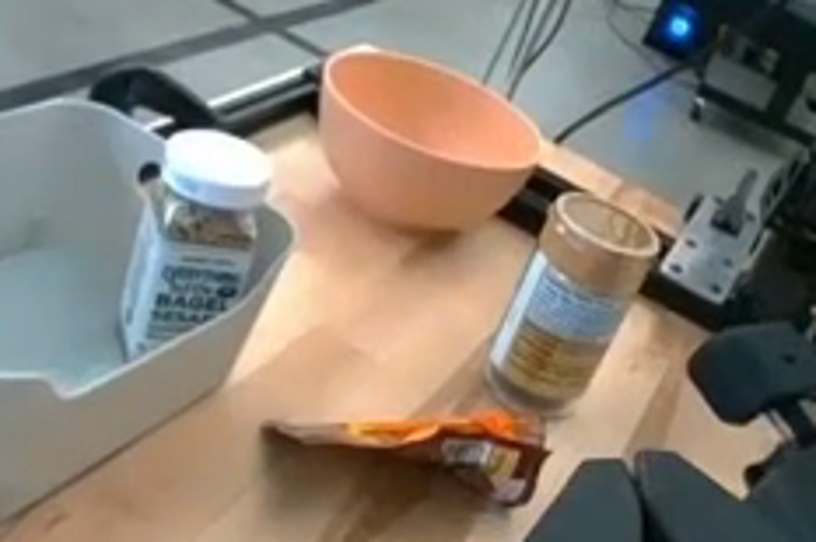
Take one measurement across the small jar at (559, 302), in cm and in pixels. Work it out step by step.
Physical size ≈ 5.4 cm
Edges: (521, 283), (615, 330)
Apparent size = √((615 - 521)² + (330 - 283)²) = 105 px
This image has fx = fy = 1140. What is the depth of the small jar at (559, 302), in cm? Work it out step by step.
Depth = focal length × physical size / apparent size = 1140 × 5.4 / 105 = 58.6 cm
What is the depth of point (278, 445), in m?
0.518
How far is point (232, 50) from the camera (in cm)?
305.4
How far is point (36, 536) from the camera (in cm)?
42.3
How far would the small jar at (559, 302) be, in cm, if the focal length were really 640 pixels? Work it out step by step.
Depth = focal length × physical size / apparent size = 640 × 5.4 / 105 = 32.9 cm
